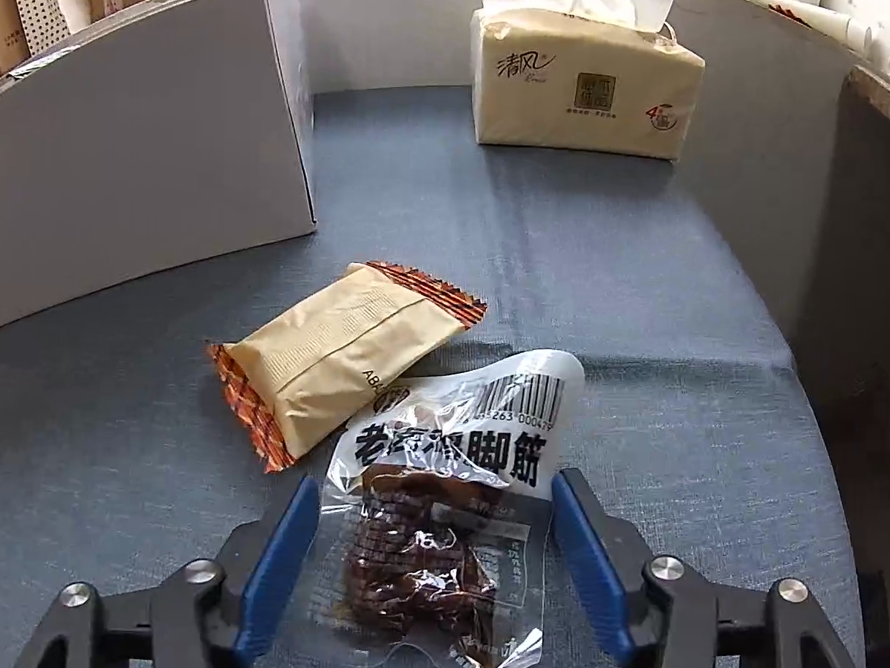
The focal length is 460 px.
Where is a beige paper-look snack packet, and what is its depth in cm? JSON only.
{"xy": [303, 373], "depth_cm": 13.0}
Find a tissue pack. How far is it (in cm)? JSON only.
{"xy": [571, 58], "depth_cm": 19.9}
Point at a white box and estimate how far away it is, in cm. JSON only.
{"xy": [154, 145], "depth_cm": 14.6}
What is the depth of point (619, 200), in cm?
21.5
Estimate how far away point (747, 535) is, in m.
0.110
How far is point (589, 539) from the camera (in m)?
0.085
